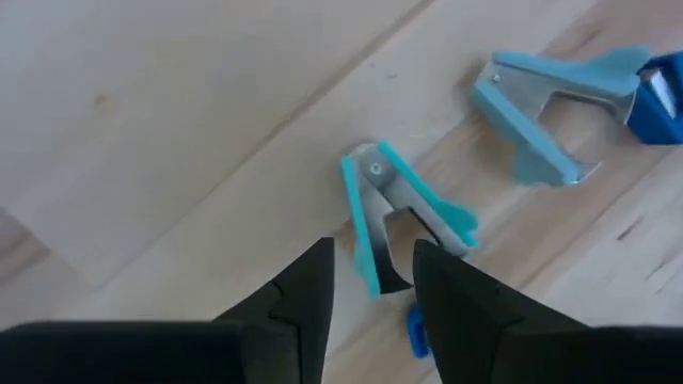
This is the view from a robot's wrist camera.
How far off is the teal stapler remover at (400, 204) from whoever took this picture? I need it in inches. Number only.
5.0
Estimate the camera's range to the point at (464, 340). I need it in inches. Number only.
2.7
Give me the range from the camera to the grey-blue remover at (540, 105). I need it in inches. Number only.
5.1
Depth to the point at (347, 314), please. I need it in inches. Number only.
5.7
Distance between the grey-blue remover at (540, 105) and the teal stapler remover at (400, 204) please
I need it in inches. Number only.
2.5
